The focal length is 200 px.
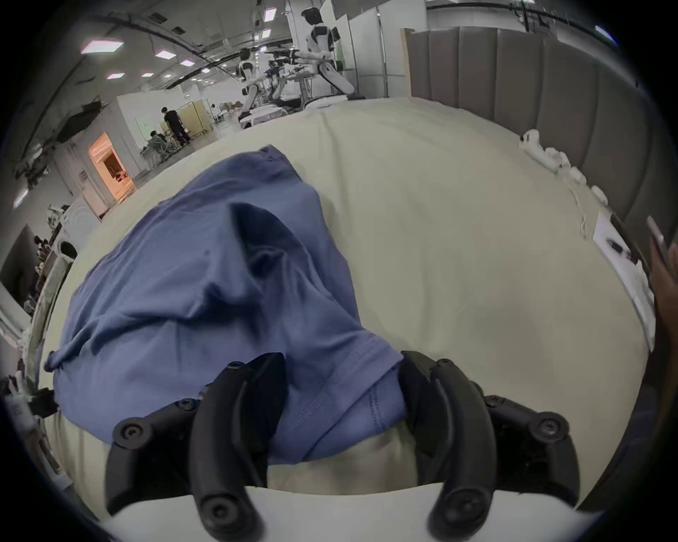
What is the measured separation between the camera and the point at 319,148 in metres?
0.224

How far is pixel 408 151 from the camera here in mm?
198

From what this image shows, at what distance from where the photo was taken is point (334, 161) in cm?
19.7

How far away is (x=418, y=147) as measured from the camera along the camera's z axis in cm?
20.5

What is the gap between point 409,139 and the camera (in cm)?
22.1

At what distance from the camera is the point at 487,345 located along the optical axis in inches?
3.54

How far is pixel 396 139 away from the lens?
22.3cm

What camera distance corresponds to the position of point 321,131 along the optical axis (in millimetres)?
271
